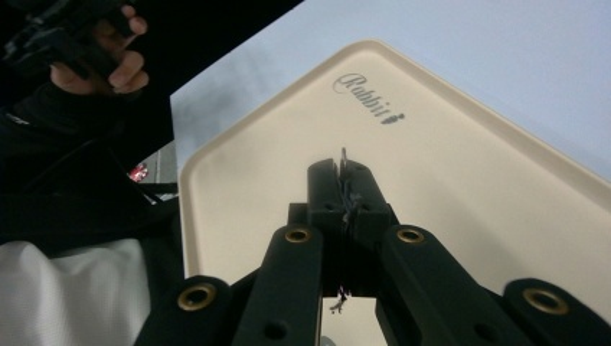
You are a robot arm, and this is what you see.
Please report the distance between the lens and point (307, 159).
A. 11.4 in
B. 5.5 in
A. 11.4 in
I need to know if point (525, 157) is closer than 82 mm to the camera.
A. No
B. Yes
A. No
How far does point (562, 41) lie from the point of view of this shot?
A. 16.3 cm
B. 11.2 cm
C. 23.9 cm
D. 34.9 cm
C. 23.9 cm
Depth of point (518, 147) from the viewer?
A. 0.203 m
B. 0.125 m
A. 0.203 m
